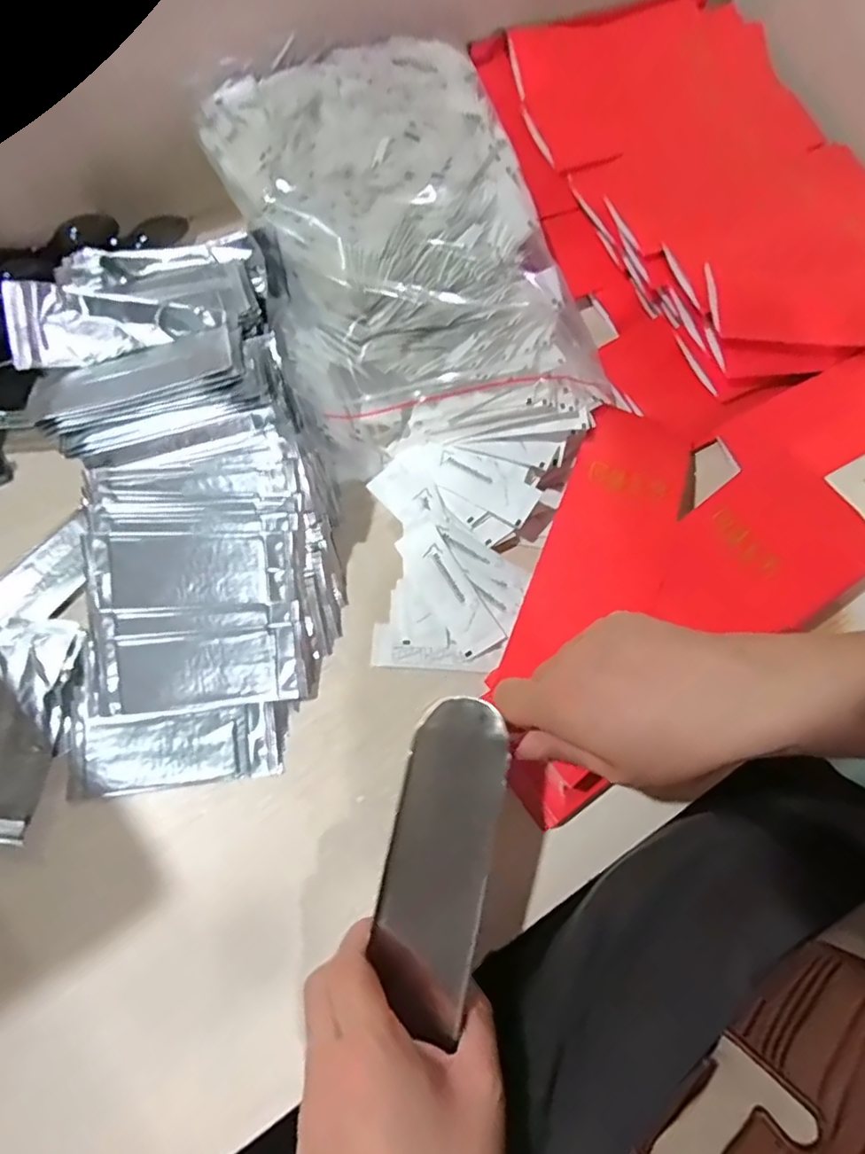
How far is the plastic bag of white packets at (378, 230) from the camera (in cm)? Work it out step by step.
Opposite edges: (318, 53), (467, 435)
Physical span ≈ 31.9 cm
Span in the image = √((467 - 318)² + (435 - 53)²) = 410 px
Focal length ≈ 590 px
Depth = focal length · physical span / span in the image = 590 · 31.9 / 410 = 45.9 cm
